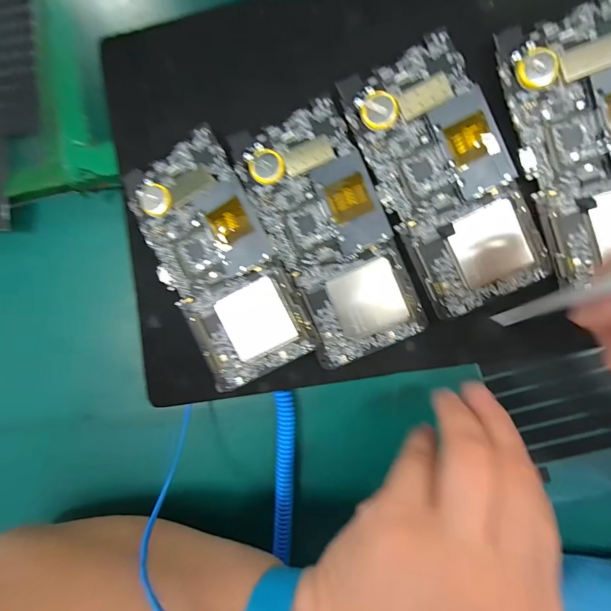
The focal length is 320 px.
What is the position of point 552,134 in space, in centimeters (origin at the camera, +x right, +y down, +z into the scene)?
(14.1, -9.7, 18.5)

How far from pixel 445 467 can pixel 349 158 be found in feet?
0.563

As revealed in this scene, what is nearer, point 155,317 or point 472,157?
point 472,157

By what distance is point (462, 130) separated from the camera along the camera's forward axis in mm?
188

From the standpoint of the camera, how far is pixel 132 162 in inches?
8.39

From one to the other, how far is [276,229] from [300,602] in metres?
0.182

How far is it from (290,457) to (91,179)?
238 mm

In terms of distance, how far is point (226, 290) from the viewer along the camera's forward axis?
0.668 feet

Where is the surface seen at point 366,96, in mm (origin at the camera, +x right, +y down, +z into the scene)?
(36, -123, 191)

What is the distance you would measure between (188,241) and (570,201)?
231mm

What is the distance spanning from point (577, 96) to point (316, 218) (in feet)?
0.524

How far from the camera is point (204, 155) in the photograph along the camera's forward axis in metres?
0.203

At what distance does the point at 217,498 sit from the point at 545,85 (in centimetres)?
33.1

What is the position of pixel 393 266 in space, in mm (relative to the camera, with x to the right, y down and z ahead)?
(54, -24, 200)

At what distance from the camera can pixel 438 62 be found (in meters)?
0.188

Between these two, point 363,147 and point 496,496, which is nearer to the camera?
point 496,496

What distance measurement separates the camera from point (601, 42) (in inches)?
6.96

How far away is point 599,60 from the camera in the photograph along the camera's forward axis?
0.176 m

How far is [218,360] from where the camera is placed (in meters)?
0.207

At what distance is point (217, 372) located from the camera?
0.675 feet
